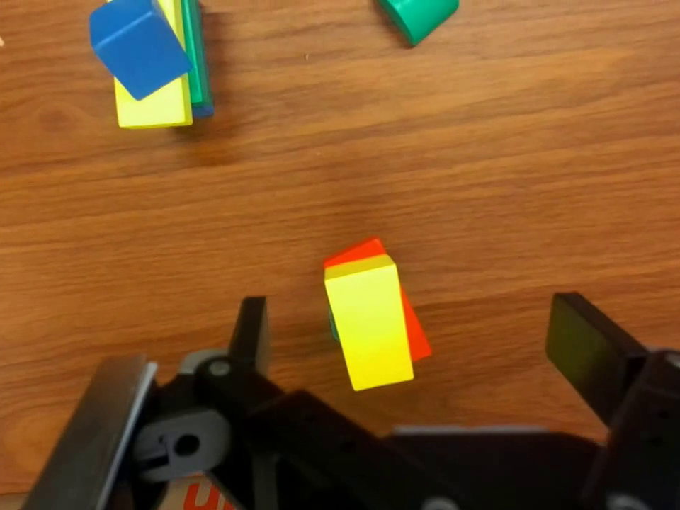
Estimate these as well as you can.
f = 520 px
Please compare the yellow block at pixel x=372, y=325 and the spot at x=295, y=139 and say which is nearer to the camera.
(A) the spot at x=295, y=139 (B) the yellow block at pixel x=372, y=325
B
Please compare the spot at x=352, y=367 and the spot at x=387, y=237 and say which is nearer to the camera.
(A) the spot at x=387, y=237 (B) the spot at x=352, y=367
B
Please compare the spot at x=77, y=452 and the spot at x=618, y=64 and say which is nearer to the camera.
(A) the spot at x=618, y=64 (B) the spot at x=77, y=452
B
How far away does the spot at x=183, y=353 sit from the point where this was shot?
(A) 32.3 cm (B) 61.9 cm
A
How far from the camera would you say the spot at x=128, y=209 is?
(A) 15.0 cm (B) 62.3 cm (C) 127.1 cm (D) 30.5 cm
D
